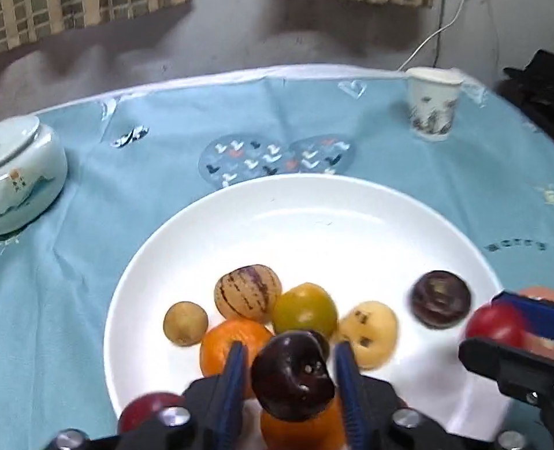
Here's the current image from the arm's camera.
distance camera the spot at column 547, row 220
Reply in plain English. -> Estimated at 30.0 cm.
Give the depth of the spot at column 182, row 449 relative to the camera. Reply in plain English. -> Roughly 6.7 cm from the viewpoint.
Say which is nearer to the lens: the spot at column 92, row 261 or the spot at column 37, row 380. Reply in plain English. -> Going with the spot at column 37, row 380.
Would the spot at column 316, row 152 be farther from the viewpoint than the spot at column 393, row 298? (yes/no) -> Yes.
Tell me how far into the scene the spot at column 416, row 371 sits, measured from the camera. Reply in plain English. -> Depth: 19.5 cm.
